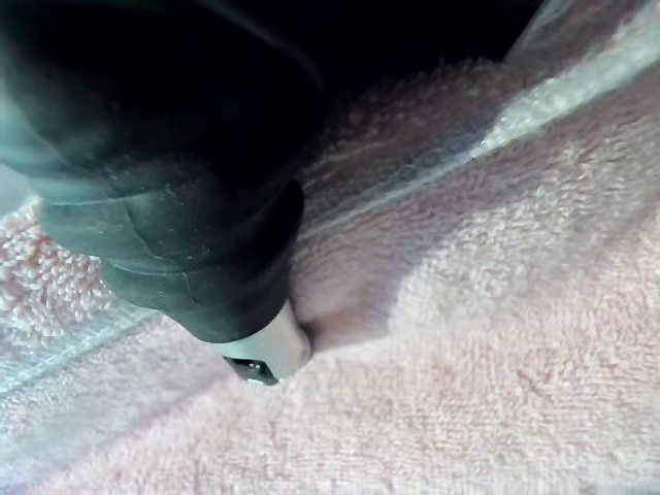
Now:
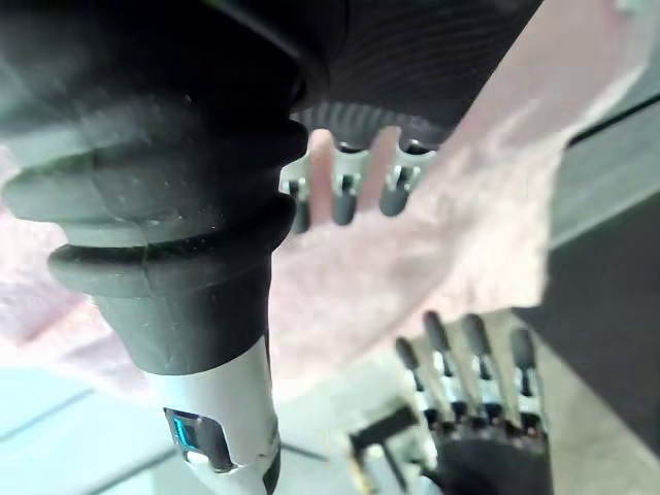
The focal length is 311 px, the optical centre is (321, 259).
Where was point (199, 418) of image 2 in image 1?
on the gripper
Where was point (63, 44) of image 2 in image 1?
on the gripper
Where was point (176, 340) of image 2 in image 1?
on the gripper
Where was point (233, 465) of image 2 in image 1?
on the gripper
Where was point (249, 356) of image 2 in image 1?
on the gripper
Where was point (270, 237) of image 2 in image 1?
on the gripper
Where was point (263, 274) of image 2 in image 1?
on the gripper
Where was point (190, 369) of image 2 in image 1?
on the gripper
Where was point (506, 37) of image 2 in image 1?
on the gripper
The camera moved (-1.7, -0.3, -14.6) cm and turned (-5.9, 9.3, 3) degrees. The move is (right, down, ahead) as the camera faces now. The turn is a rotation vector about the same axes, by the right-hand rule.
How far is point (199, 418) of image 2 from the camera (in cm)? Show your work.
In image 1: it moves with the camera, so can't triangulate
Depth ≈ 7.7 cm
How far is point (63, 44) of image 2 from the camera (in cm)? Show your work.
In image 1: it moves with the camera, so can't triangulate
Depth ≈ 3.6 cm
